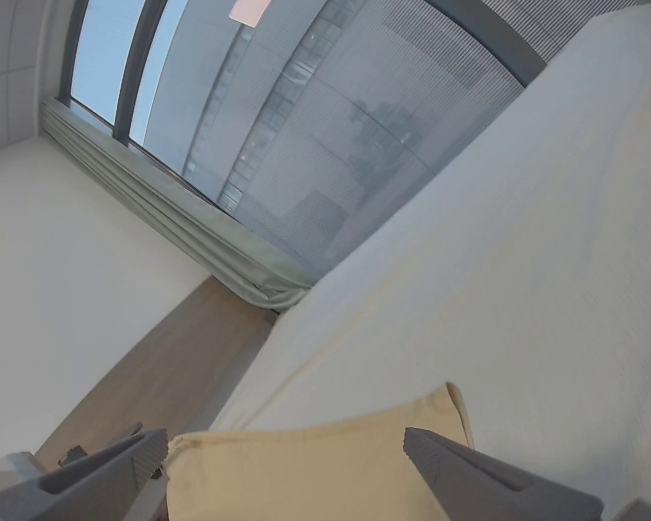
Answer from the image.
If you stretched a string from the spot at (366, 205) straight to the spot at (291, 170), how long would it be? ~372 millimeters
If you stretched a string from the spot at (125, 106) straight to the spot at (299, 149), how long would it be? ~1165 millimeters
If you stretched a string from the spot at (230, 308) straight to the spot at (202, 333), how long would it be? ~217 millimeters
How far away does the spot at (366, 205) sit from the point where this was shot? ~1137 millimeters
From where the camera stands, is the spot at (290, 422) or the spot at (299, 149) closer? the spot at (290, 422)
